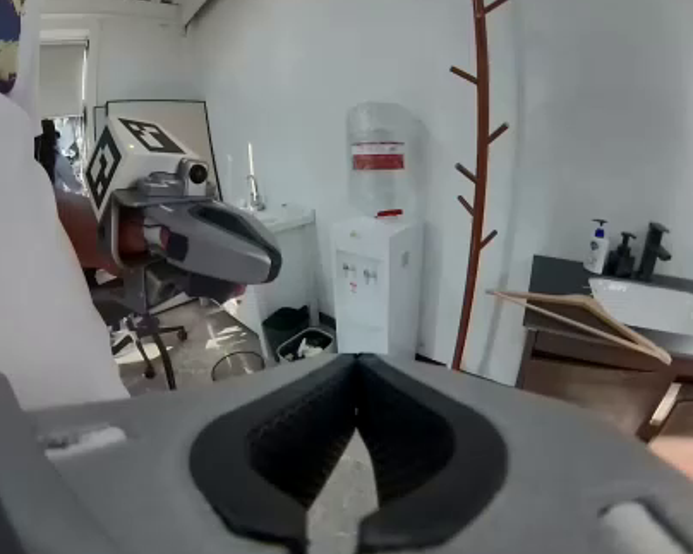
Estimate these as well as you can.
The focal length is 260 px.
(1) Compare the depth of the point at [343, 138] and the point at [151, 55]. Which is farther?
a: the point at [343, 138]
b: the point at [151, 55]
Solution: b: the point at [151, 55]
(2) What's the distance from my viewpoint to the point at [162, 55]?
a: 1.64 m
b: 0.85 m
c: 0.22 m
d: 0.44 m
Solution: a: 1.64 m
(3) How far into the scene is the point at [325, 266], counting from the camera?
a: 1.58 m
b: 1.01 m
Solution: a: 1.58 m
